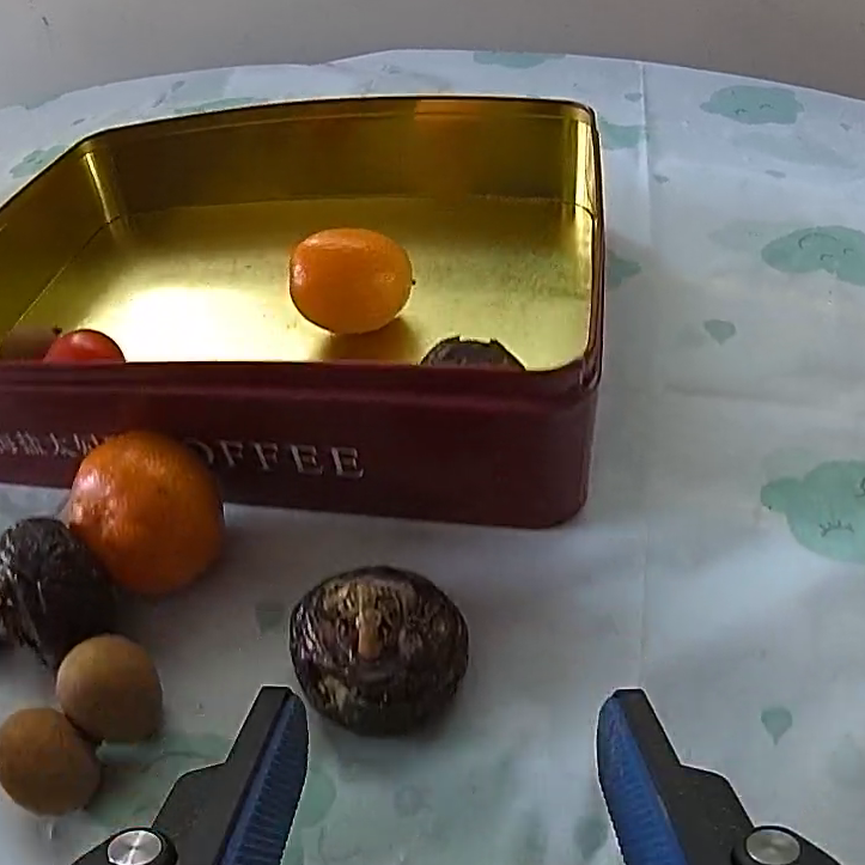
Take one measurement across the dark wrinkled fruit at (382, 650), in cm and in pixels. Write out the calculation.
Physical size ≈ 3.7 cm
Endpoints: (291, 650), (467, 650)
Size in the image = 467 - 291 = 176 px
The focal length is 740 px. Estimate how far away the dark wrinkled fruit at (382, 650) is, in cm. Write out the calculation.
Distance from the camera = focal length × physical size / size in the image = 740 × 3.7 / 176 = 15.6 cm
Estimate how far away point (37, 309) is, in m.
0.277
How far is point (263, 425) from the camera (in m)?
0.173
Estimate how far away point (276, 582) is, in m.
0.184
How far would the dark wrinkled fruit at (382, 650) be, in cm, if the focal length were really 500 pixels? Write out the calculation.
Distance from the camera = focal length × physical size / size in the image = 500 × 3.7 / 176 = 10.5 cm
